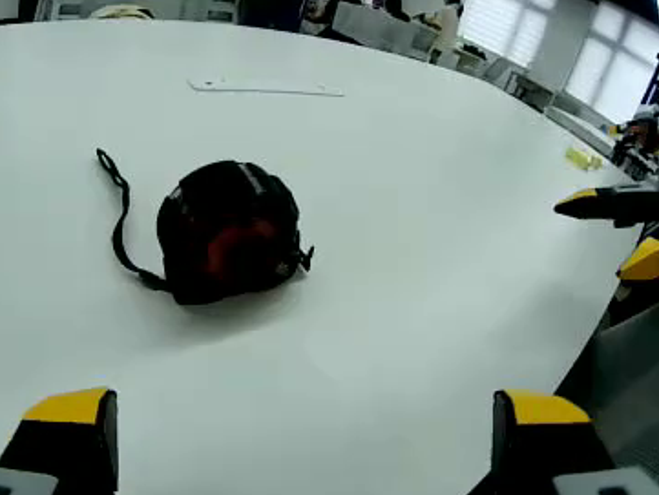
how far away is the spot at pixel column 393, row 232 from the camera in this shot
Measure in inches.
14.5 in.
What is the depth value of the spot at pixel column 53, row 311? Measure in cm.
19.0 cm.
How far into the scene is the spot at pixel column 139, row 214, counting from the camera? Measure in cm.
27.9 cm.
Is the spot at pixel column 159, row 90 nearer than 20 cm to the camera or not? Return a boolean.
False
